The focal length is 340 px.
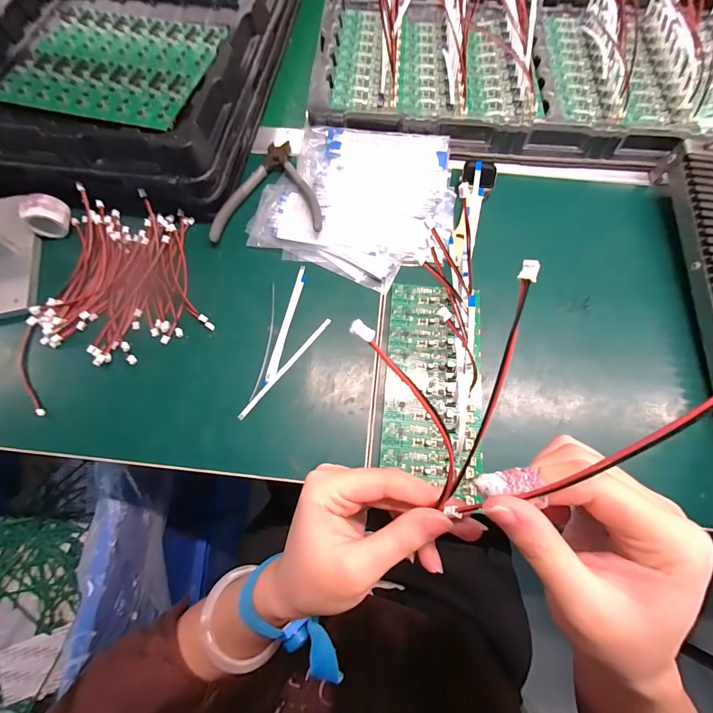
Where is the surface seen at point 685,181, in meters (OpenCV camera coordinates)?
(0.325, -0.173, 0.333)

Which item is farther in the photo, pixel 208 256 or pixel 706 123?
pixel 706 123

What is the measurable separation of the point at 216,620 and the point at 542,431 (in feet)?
0.962

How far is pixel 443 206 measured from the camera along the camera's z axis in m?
0.346

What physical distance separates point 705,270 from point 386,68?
37.8 centimetres

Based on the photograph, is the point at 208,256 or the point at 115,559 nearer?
the point at 208,256

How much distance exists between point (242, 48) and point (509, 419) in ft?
1.491

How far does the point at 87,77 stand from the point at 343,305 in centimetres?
35.0

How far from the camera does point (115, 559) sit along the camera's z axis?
1.294ft

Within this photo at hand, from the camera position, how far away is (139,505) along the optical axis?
16.71 inches

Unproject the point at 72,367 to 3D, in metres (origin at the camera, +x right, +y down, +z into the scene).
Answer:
(-0.252, 0.009, 0.298)

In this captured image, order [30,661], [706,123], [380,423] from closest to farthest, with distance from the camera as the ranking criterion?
[380,423]
[706,123]
[30,661]

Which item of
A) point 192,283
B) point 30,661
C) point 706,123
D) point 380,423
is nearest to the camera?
point 380,423

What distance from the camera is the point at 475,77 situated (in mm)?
407

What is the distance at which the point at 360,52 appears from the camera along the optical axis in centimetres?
42.2

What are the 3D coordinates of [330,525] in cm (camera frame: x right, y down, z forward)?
(-1.3, 8.5, 16.8)

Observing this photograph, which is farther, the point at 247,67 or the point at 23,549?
the point at 23,549

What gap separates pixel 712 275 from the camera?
0.301 m

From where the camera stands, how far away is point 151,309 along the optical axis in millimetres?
318

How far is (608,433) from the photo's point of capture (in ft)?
0.931

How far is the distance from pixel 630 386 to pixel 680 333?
7.7 centimetres

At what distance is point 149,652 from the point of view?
0.810ft

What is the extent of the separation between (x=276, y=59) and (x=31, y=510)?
84.8 cm
